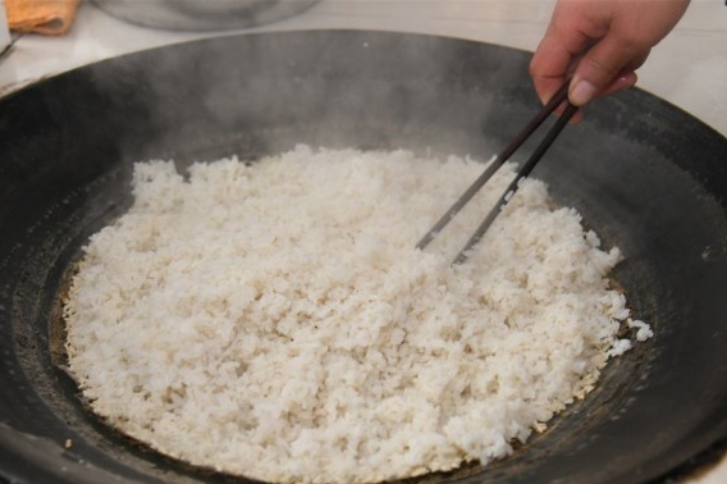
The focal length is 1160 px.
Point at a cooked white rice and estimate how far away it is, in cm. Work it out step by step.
Position in the image: (337, 315)
Edge pixels: (65, 315), (644, 325)
Size in the image = √((644 - 65)² + (325 - 315)²) = 579 px
Real size ≈ 41.2 cm
Depth = focal length × real size / size in the image = 1160 × 41.2 / 579 = 82.5 cm
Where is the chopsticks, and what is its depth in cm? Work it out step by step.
Position in the image: (498, 165)
Edge pixels: (423, 249), (567, 82)
Size in the image = √((567 - 423)² + (249 - 82)²) = 221 px
Real size ≈ 16.2 cm
Depth = focal length × real size / size in the image = 1160 × 16.2 / 221 = 85.0 cm
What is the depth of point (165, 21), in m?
1.097
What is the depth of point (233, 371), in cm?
80.0
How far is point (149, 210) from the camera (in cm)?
94.7
